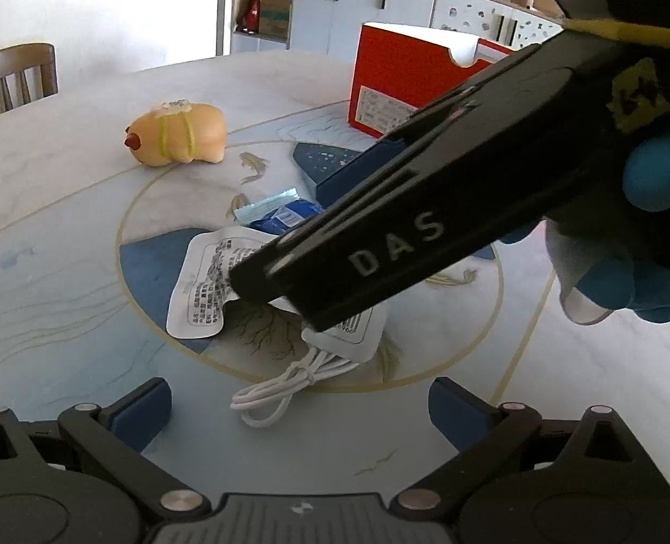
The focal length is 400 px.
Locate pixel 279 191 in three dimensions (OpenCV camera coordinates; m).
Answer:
(-0.038, -0.056, 0.276)

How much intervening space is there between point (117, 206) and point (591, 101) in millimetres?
262

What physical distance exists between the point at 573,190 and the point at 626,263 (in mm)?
56

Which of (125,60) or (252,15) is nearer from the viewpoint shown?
(125,60)

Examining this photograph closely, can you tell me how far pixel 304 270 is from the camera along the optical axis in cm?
9.4

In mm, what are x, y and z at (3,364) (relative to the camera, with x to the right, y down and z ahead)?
(-153, 42, 137)

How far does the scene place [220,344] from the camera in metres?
0.173

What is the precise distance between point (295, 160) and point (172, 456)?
248 mm

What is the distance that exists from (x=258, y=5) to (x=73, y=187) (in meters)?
2.841

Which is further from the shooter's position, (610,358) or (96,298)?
(610,358)

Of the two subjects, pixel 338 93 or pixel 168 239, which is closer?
pixel 168 239

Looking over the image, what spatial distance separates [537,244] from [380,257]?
246mm

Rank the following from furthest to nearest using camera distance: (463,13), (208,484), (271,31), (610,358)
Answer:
(271,31) > (463,13) > (610,358) > (208,484)

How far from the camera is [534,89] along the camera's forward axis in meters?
0.076

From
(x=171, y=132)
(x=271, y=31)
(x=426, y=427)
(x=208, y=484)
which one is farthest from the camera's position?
(x=271, y=31)

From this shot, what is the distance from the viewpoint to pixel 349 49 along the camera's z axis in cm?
218.4

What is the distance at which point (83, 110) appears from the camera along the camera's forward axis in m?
0.363

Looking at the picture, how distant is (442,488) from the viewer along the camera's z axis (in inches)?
2.43

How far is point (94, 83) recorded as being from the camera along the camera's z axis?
1.444ft

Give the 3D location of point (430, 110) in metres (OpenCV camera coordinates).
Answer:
(0.041, -0.068, 0.158)

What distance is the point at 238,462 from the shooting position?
13.3cm

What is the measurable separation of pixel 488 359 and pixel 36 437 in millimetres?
191

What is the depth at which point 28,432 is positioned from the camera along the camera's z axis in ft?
0.231
